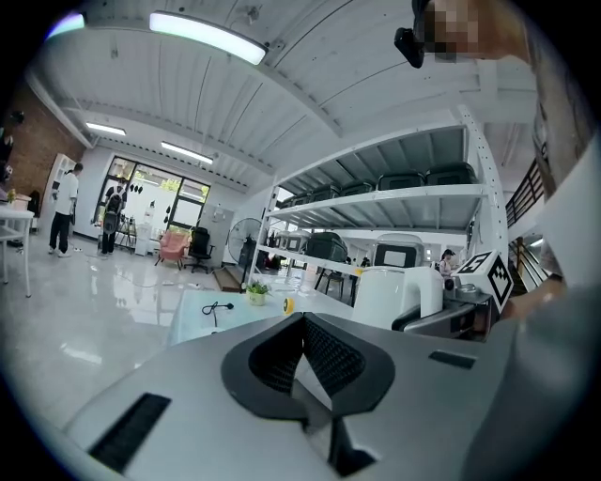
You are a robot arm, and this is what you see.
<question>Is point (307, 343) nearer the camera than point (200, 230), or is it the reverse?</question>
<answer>Point (307, 343).</answer>
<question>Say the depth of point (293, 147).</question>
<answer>Around 2.31 m.</answer>
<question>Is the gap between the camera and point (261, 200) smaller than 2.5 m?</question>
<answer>No.</answer>
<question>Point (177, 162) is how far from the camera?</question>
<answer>Around 3.02 m.</answer>
